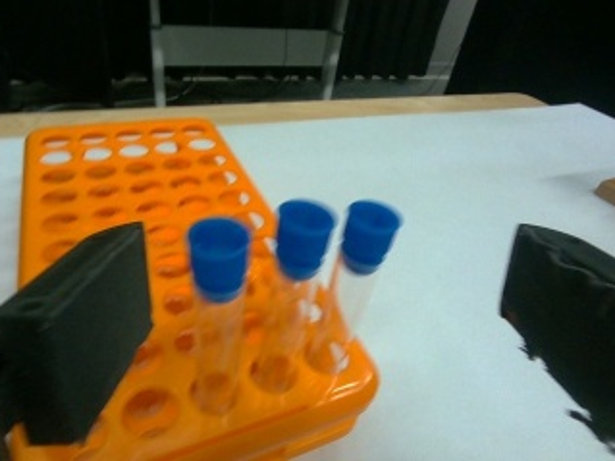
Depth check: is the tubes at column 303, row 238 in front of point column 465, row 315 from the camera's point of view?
yes
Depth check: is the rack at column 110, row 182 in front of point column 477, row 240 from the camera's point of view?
yes
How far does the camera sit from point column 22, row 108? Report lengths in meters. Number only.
1.610
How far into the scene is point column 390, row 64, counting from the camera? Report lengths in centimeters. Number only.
251.6
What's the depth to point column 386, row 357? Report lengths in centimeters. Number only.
22.9
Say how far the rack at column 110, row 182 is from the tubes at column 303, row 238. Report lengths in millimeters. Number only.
169
